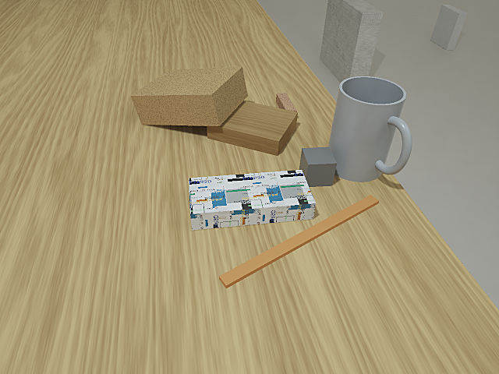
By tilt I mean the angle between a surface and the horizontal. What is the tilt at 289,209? 90 degrees
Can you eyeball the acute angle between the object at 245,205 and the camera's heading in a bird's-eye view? 80 degrees
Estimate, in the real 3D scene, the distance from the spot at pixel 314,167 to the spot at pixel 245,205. 0.102 m
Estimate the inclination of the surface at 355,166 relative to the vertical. 0 degrees
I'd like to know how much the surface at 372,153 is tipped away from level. 90 degrees
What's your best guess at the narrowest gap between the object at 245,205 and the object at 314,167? 0.005 m
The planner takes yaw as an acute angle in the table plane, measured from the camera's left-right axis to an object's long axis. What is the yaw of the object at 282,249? 35 degrees
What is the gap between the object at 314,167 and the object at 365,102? 0.005 m
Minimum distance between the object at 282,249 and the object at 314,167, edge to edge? 0.041 m
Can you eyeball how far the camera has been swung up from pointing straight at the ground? 50 degrees
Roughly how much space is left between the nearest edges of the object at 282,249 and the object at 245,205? 0.010 m
